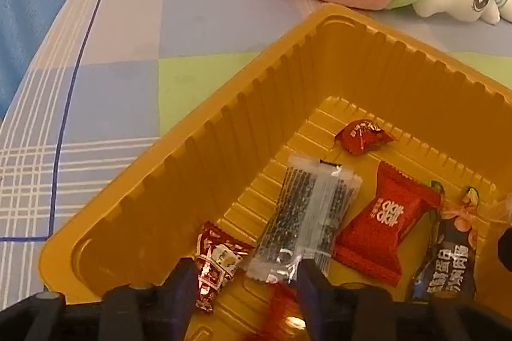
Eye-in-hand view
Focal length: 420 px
Edge to edge, the small red sweet spans 3.1 cm.
The depth of the golden plastic tray is 29.2 cm.
Comparing the small red sweet and the red candy, the smaller distance from the camera belongs to the red candy.
